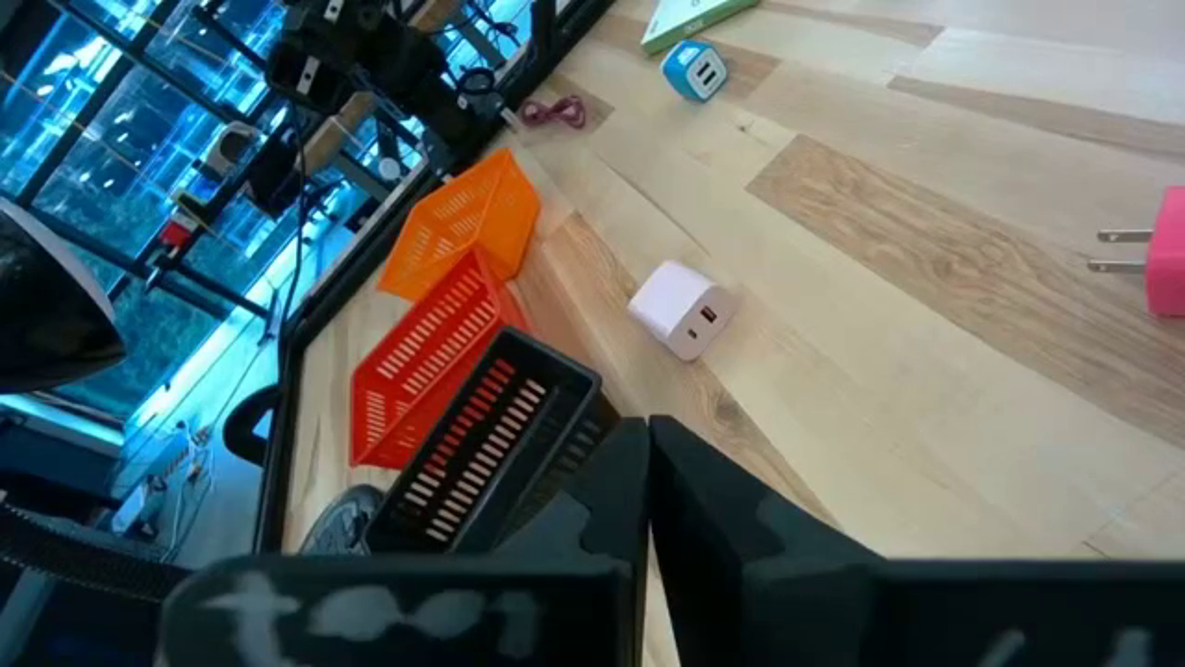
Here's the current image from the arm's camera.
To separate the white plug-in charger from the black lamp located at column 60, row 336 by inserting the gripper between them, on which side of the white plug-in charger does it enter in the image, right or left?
left

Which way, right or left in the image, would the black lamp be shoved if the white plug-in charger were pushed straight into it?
left

